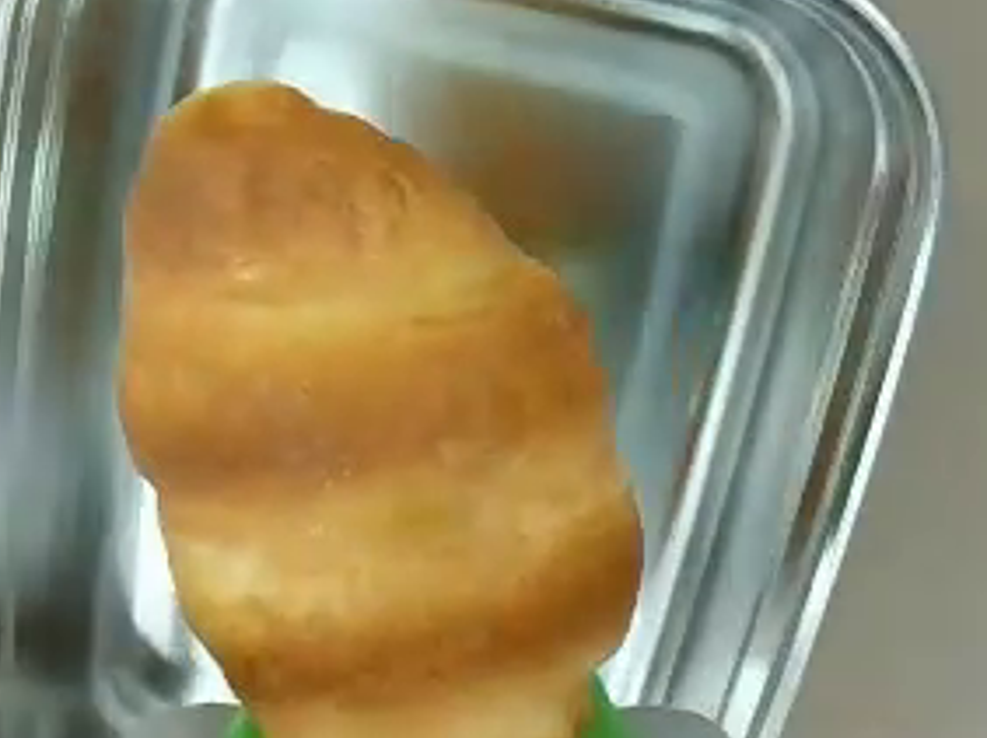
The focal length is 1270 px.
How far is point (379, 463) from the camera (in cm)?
9.6
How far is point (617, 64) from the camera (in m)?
0.20
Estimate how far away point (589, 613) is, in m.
0.10
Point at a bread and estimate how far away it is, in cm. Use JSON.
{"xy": [365, 407], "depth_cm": 9.6}
